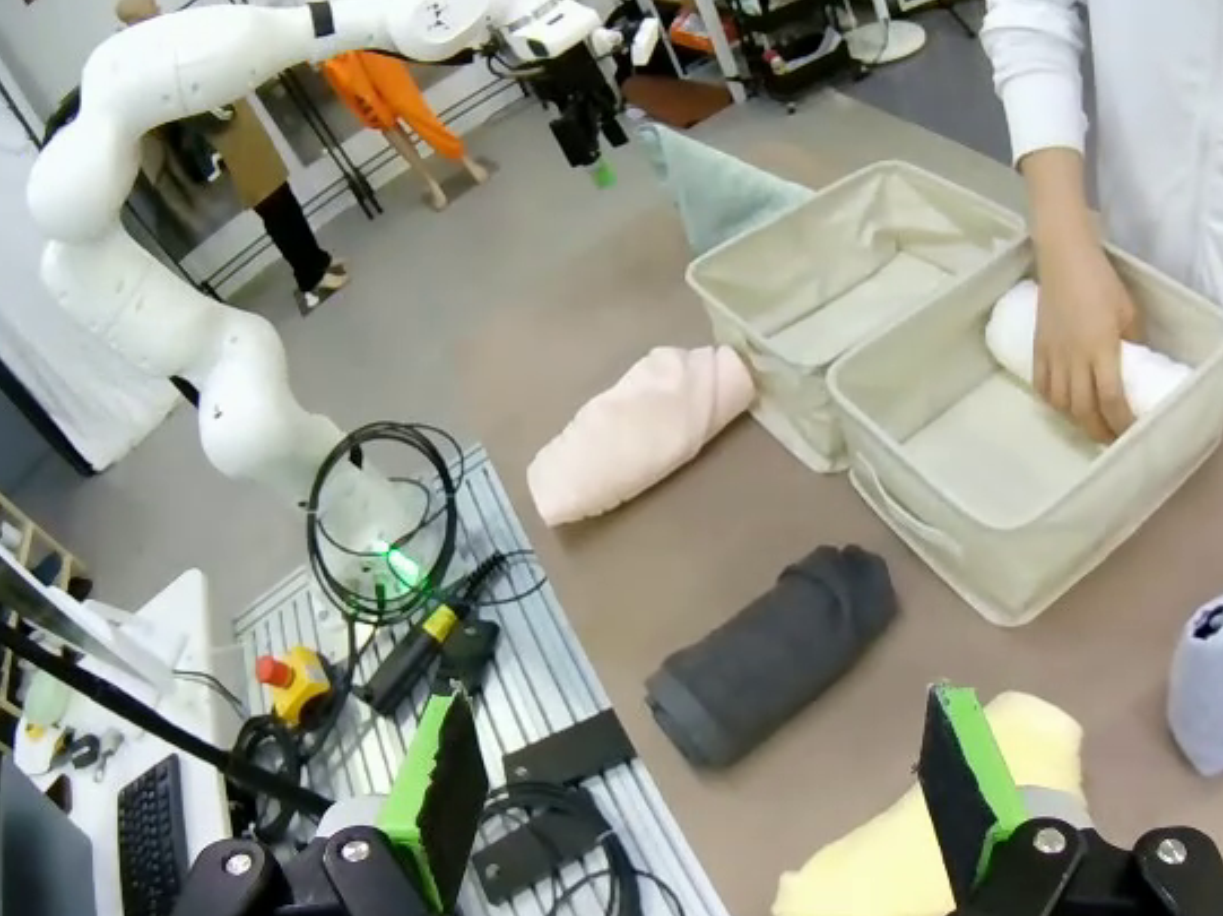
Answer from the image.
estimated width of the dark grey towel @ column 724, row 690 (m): 0.085
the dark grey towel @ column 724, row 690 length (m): 0.209
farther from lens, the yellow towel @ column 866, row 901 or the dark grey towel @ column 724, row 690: dark grey towel
